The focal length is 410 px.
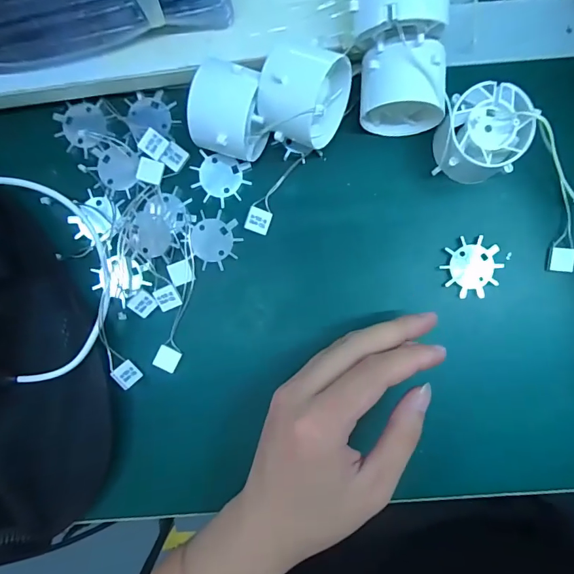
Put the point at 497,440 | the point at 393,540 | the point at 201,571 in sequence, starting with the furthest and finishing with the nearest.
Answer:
the point at 393,540 → the point at 497,440 → the point at 201,571

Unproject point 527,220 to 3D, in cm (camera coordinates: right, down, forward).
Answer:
(16.4, -4.5, 27.6)

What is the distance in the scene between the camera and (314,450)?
197 mm

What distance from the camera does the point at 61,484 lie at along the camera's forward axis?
10.97 inches

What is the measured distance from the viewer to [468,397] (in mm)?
282

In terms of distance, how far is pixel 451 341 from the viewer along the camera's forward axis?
284 millimetres

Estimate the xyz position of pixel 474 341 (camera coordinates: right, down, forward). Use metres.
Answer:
(0.133, 0.039, 0.283)

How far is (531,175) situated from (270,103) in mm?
175

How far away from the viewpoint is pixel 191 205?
28.6cm

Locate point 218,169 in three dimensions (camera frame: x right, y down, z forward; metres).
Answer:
(-0.045, -0.078, 0.286)

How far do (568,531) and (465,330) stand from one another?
8.97 inches

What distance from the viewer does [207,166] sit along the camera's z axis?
0.29m

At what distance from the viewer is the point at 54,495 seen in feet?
0.91

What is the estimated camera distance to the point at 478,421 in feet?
0.92

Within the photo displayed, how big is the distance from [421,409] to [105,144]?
0.867 ft

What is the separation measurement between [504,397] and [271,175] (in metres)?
0.22

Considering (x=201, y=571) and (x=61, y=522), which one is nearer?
(x=201, y=571)

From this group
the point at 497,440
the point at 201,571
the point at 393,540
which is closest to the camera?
the point at 201,571

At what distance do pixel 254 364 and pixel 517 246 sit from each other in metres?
0.20

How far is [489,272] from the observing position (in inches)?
10.79

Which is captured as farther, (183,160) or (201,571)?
(183,160)

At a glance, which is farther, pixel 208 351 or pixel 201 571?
pixel 208 351

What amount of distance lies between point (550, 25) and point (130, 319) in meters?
0.34
